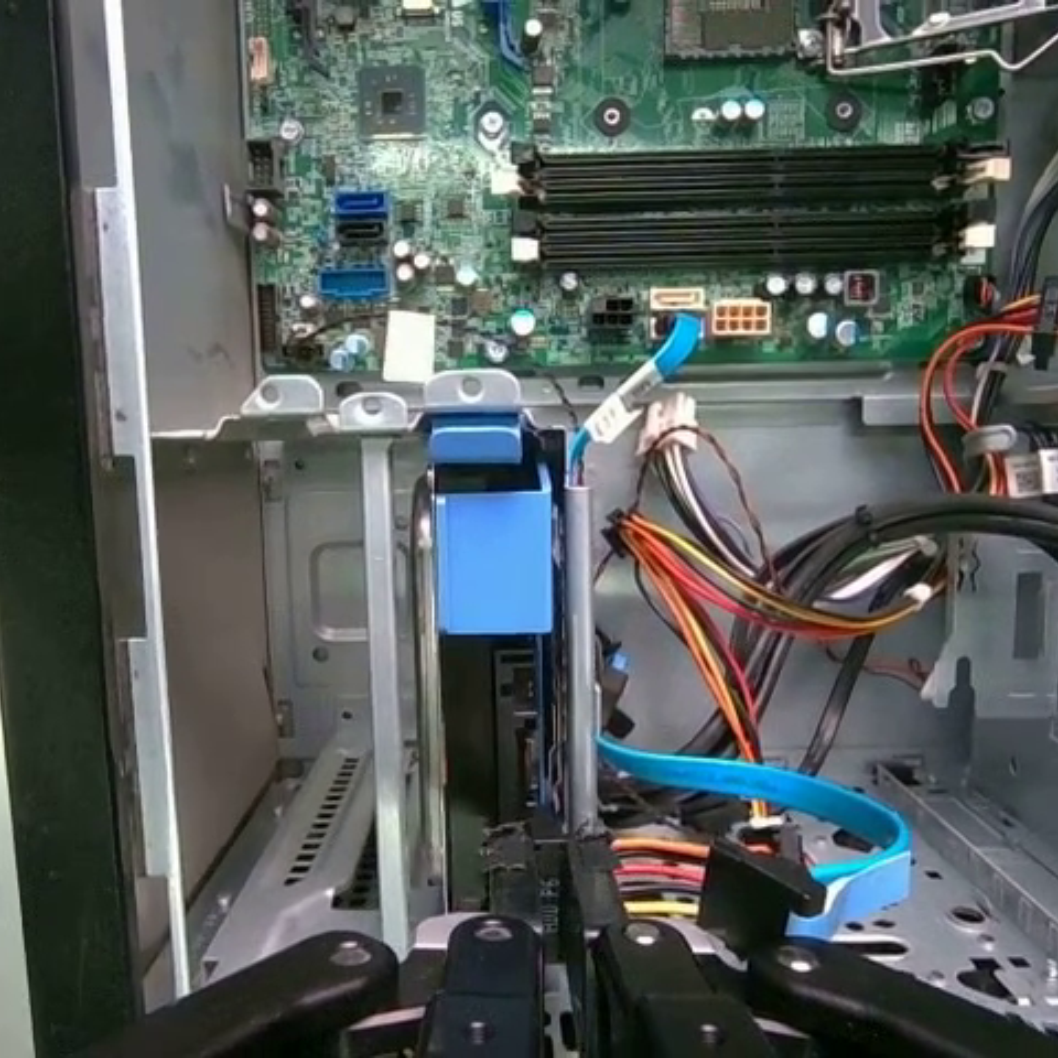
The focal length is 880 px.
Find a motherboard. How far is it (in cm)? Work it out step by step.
Location: (497, 181)
Opposite edges: (245, 190), (990, 190)
Size in pixels = 990 - 245 = 745 px
Physical size ≈ 23.8 cm
Distance from the camera = focal length · physical size / size in pixels = 880 · 23.8 / 745 = 28.1 cm
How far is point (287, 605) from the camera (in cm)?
32.0
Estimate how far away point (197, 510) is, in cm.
24.2
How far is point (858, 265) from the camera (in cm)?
28.5
